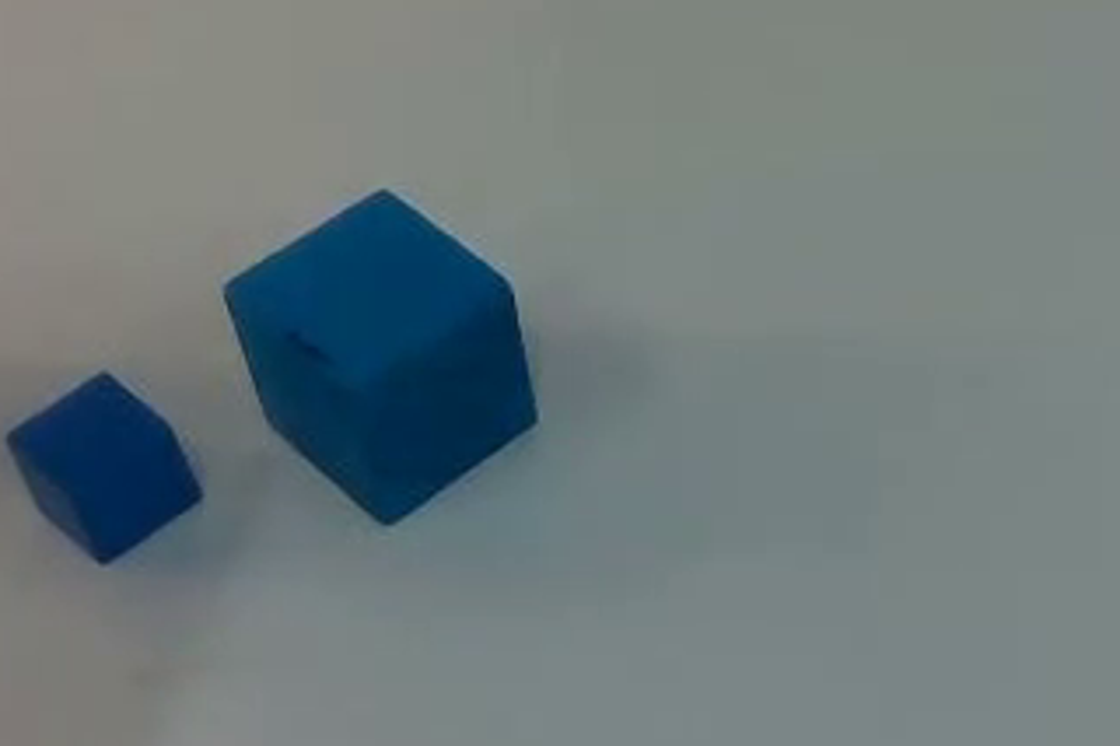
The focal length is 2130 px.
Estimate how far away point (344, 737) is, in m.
0.473
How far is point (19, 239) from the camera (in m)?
0.589
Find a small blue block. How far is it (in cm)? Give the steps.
Location: (103, 457)
Endpoints: (60, 402), (148, 533)
Span in the image = √((148 - 60)² + (533 - 402)²) = 158 px
Actual span ≈ 3.7 cm
Distance = focal length · actual span / span in the image = 2130 · 3.7 / 158 = 49.9 cm
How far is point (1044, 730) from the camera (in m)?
0.464
